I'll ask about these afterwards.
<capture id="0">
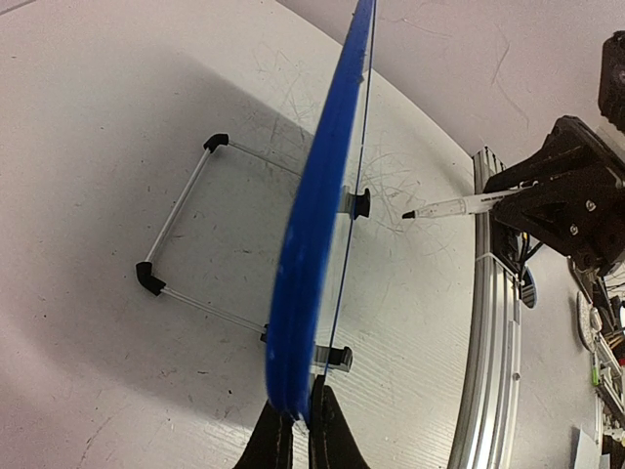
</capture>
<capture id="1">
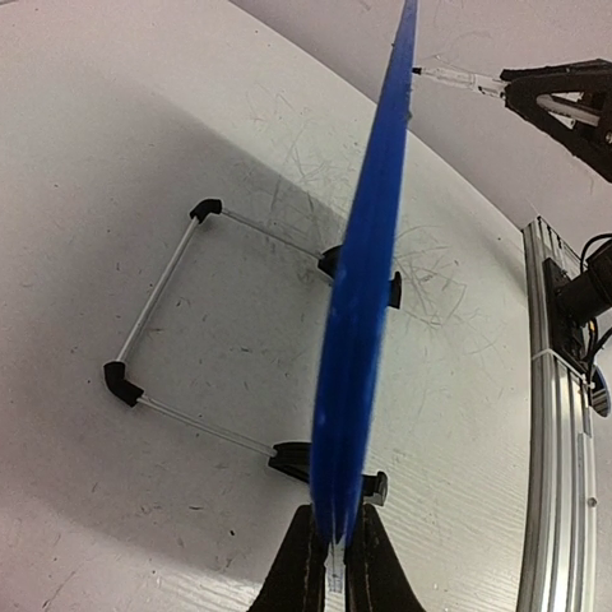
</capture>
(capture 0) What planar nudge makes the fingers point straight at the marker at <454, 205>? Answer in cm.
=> right: 8.1, up: 2.6
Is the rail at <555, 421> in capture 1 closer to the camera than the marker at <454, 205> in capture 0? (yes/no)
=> no
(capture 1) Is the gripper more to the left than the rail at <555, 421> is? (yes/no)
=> yes
